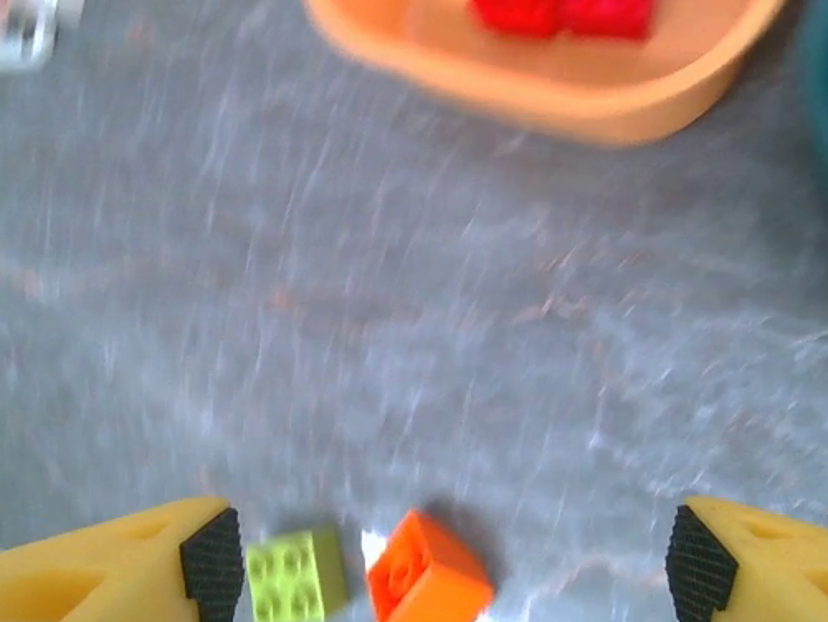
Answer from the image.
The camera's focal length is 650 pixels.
If I want to set a napkin beside the lime green lego @ column 296, row 571 on the side away from the orange lego @ column 428, row 586, which side of the lime green lego @ column 296, row 571 is that in the image, right or left?
Left.
Once the image is turned upside down by a half-turn rotation, is the lime green lego @ column 296, row 571 on the right or left of the orange lego @ column 428, row 586?
Right.
